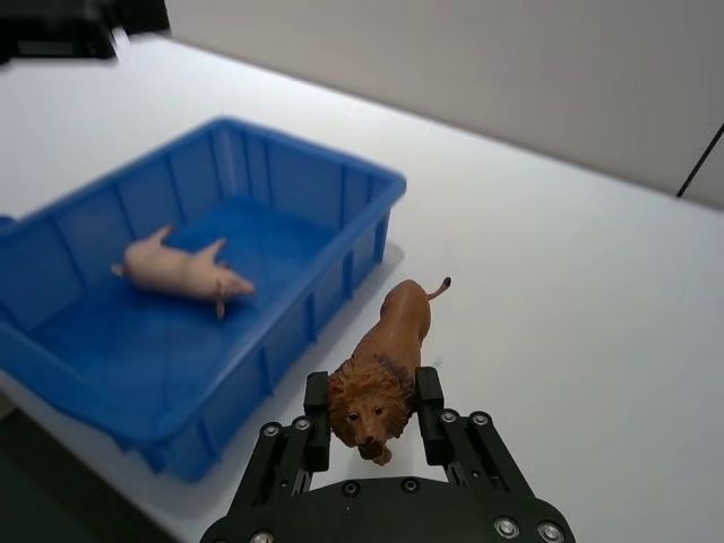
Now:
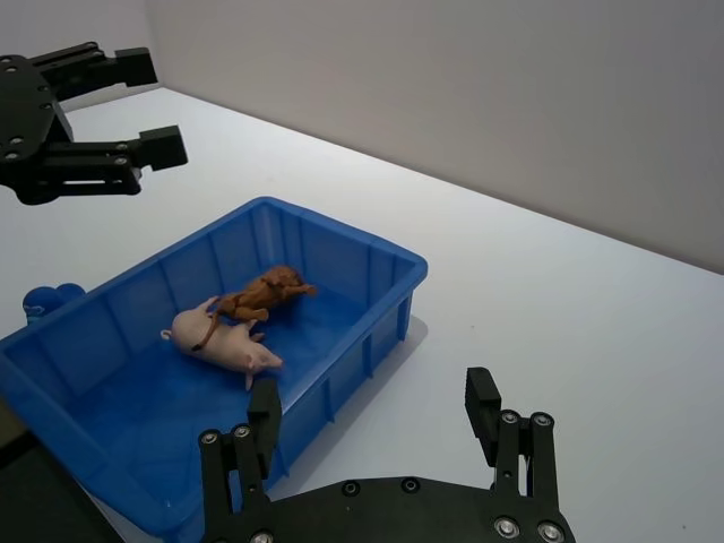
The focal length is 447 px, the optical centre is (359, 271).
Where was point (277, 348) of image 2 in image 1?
[247, 274]
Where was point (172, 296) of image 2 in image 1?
[128, 223]
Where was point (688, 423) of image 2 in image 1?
[651, 328]
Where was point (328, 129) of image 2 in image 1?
[282, 59]
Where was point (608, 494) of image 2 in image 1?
[585, 393]
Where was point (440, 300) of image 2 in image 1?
[413, 225]
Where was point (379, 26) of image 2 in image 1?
out of view
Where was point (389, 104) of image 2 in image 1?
[349, 30]
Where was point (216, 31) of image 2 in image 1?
out of view
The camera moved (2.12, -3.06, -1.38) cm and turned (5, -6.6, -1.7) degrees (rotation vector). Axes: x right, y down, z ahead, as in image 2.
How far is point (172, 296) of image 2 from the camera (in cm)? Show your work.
Match in image 1: (128, 223)
Lens distortion: small
Without the rotation = (128, 223) rotated by (-5, 6.6, 1.7) degrees = (192, 258)
Parallax in y = 258 - 296 = -38 px
Pixels from centre = 258 - 271 = -13 px
Depth = (focal length * move down - pixels from centre * move ahead) / parallax = (447 * (-3.06) - (-13) * (-1.38)) / (-38) = (-1367.82 - 17.94) / (-38) = -1385.76 / (-38) = 36.5 cm
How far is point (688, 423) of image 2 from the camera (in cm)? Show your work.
Match in image 1: (651, 328)
Lens distortion: small
Without the rotation = (651, 328) rotated by (-5, 6.6, 1.7) degrees = (734, 386)
Parallax in x = 734 - 688 = 46 px
Pixels from centre = 734 - 359 = 375 px
Depth = (focal length * move right - pixels from centre * move ahead) / parallax = (447 * 2.12 - 375 * (-1.38)) / 46 = (947.64 - (-517.5)) / 46 = 1465.14 / 46 = 31.9 cm
